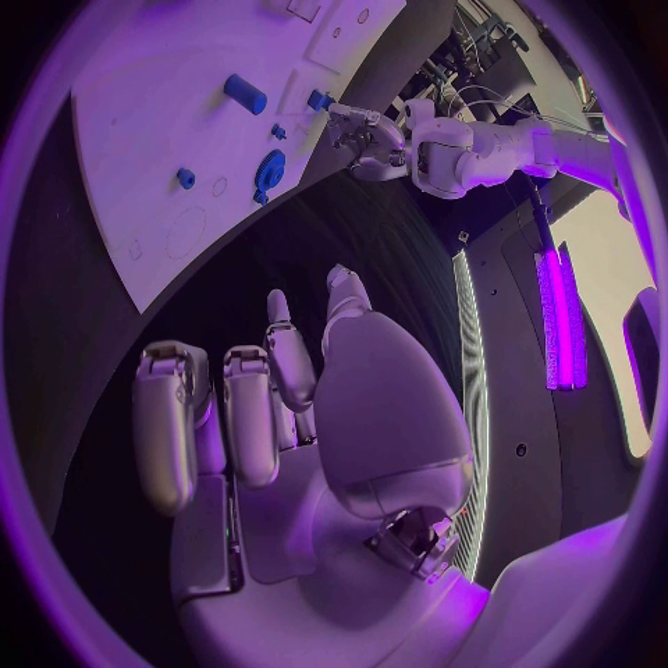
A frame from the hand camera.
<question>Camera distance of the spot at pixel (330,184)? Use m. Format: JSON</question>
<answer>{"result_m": 1.01}</answer>
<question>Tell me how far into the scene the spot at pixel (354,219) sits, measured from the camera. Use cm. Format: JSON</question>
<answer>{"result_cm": 103}</answer>
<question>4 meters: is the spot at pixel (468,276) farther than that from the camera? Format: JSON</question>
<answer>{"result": false}</answer>
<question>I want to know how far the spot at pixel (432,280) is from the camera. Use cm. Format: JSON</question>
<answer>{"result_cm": 149}</answer>
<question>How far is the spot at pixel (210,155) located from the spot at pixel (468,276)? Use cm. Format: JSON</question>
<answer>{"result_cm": 250}</answer>
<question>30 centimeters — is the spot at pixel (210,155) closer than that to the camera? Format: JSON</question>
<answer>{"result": true}</answer>
